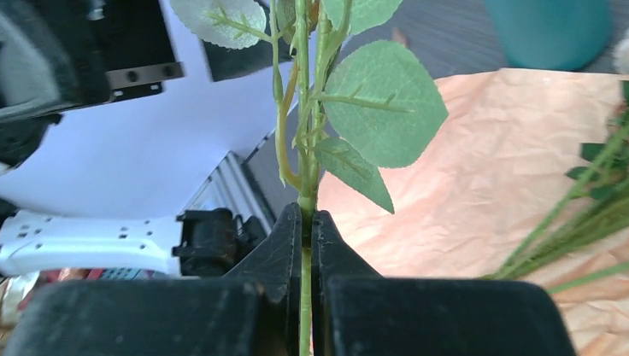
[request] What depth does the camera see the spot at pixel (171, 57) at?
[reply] 21.5cm
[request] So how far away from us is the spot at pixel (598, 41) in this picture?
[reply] 35.7cm
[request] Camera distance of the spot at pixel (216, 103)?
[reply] 71.8cm
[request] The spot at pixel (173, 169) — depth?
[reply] 75.9cm
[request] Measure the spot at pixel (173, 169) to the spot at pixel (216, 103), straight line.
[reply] 16.7cm
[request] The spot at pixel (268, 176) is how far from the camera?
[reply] 67.0cm
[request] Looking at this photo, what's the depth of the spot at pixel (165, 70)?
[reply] 20.6cm
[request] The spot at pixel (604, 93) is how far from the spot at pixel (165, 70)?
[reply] 38.5cm
